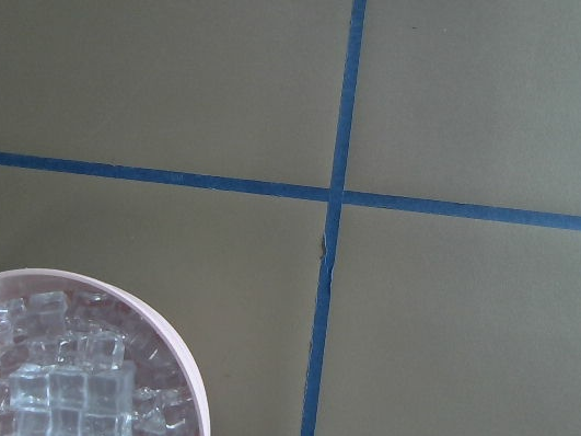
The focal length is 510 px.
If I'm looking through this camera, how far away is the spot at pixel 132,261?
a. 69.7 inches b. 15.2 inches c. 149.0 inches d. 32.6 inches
b

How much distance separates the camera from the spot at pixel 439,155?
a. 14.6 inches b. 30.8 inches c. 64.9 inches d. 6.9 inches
a

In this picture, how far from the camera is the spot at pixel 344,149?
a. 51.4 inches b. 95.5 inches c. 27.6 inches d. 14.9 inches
d

